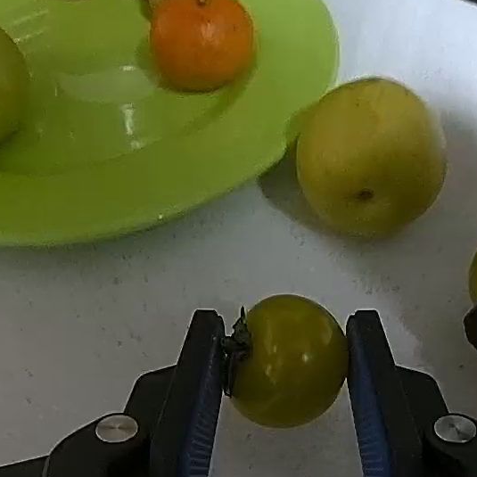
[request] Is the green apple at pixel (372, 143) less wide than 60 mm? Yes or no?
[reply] yes
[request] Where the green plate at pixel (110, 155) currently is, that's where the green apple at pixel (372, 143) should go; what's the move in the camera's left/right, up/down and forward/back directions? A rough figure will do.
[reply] left: 89 mm, then down: 1 mm, then forward: 34 mm
